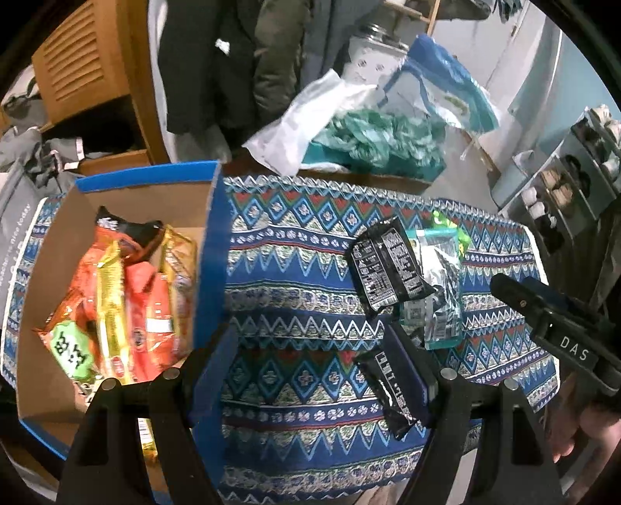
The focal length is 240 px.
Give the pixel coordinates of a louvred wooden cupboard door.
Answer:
(78, 74)

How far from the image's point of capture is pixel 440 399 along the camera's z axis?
6.2cm

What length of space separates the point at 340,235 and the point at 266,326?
15.5 centimetres

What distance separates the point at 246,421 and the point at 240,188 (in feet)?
0.963

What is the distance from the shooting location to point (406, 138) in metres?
0.395

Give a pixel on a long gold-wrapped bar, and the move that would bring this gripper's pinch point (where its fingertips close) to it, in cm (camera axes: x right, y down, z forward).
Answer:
[111,311], offset (-17.6, 0.9, 2.4)

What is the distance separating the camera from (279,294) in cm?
25.4

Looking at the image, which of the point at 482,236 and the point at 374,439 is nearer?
the point at 374,439

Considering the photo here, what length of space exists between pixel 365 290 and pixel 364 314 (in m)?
0.032

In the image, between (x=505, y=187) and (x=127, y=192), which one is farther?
(x=505, y=187)

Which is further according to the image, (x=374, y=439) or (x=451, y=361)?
(x=451, y=361)

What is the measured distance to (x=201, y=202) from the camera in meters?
0.251

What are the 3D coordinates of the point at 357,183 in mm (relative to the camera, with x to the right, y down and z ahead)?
(102, -166, 482)

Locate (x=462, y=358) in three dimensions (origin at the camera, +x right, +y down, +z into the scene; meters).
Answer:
(0.222, 0.139, 0.271)

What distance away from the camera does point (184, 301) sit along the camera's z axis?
169 millimetres

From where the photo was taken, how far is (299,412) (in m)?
0.204

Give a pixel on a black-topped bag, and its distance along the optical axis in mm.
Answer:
(128, 233), 217 mm

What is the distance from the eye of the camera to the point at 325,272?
285 millimetres

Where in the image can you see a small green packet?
(70, 350)

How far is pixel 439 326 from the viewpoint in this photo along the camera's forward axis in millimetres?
259

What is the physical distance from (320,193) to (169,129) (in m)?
0.391
